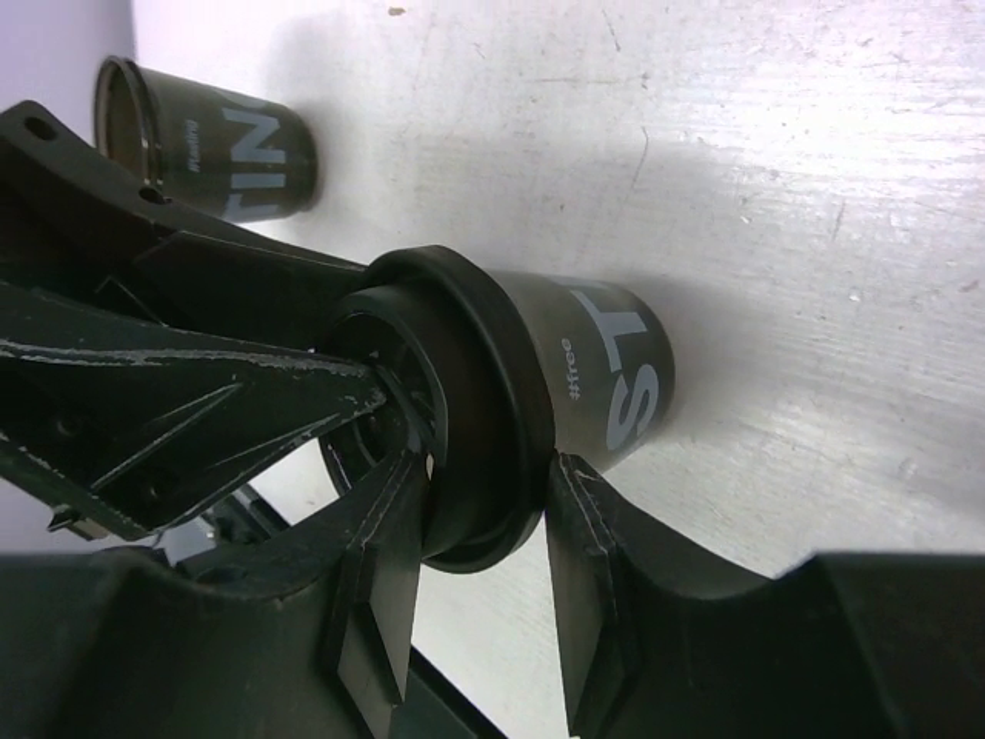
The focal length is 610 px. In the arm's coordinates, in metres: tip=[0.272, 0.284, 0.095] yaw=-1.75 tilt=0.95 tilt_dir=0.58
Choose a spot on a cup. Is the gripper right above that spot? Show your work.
Cup: pixel (223, 153)
Going straight down, the gripper lands at: (662, 375)
Error right in the picture ~ -0.219 m
Error up in the picture ~ 0.086 m
Picture right, in the arm's axes = (cos(yaw), sin(yaw)) = (cos(-1.75), sin(-1.75)) = (-0.178, -0.984)
Picture up, in the arm's axes = (-sin(yaw), cos(yaw)) = (0.984, -0.178)
Move = error right * picture right + error up * picture up = -0.219 * (-0.178, -0.984) + 0.086 * (0.984, -0.178) = (0.124, 0.200) m
New position = tip + move = (0.272, 0.284) + (0.124, 0.200) = (0.396, 0.484) m
Length of the move = sqrt(0.124**2 + 0.200**2) = 0.235 m
Lined up (within 0.02 m)? 0.235 >= 0.02, so no
